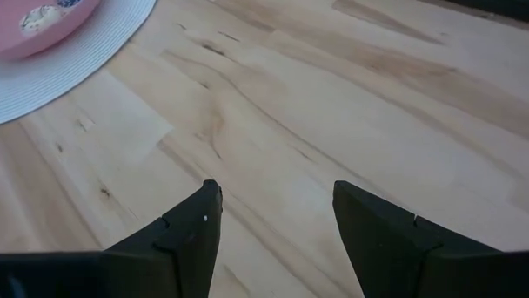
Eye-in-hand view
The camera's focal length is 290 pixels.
The gap from the gripper tips to the small teal donut located at (68, 2) is around 14.6 inches.
In the pointing direction, the distance still to close between the jaws and the small white donut located at (44, 16) is 10.2 inches.
In the wrist view, the vertical jog that puts the tool tip in line with the small white donut located at (44, 16) is 3.2 inches up.
In this image, the small white donut located at (44, 16) sits on the gripper's left.
